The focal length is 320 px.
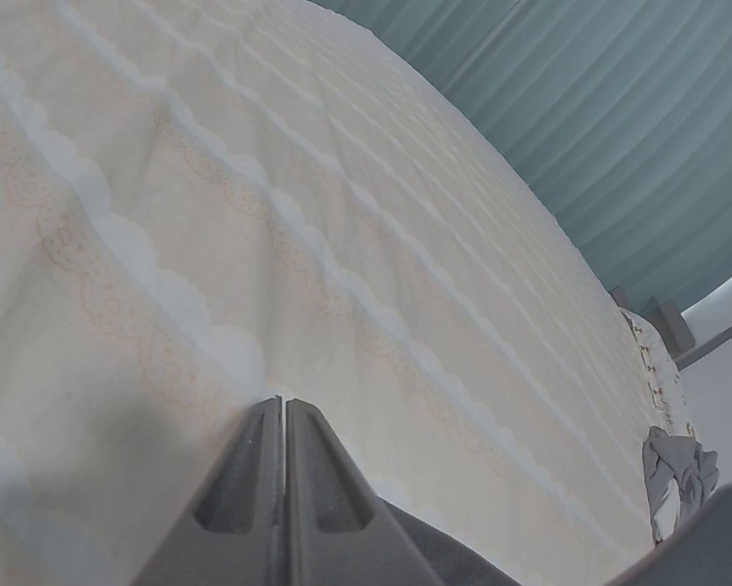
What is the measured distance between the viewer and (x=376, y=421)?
0.14m

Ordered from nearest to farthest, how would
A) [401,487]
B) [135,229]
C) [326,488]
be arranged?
1. [326,488]
2. [135,229]
3. [401,487]

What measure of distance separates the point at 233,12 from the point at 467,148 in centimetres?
48.5

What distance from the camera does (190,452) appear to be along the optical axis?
0.272 feet

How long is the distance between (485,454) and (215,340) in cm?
16.4

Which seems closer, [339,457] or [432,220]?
[339,457]

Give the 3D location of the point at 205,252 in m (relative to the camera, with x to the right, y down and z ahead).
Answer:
(-0.062, -0.015, 0.114)

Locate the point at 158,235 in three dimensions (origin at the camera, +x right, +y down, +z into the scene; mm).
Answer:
(-77, -20, 102)

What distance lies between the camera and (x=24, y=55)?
0.251 ft

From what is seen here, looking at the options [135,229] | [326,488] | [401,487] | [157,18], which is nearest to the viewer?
[326,488]

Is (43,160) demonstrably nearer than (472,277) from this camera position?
Yes

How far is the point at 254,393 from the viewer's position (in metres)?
0.11

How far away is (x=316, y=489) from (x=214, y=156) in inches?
5.91

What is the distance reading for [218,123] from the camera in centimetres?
15.5

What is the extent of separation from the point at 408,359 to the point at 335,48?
0.51 meters

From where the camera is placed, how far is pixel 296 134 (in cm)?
20.6

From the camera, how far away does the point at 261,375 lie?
0.363 ft

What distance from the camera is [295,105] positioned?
23.1cm

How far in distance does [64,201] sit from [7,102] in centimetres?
7.0

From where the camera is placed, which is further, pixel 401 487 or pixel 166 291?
pixel 401 487

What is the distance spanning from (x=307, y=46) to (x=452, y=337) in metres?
0.40

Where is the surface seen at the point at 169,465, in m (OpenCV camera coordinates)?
(-0.052, 0.052, 0.077)

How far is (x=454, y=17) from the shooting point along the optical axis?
109.5 centimetres
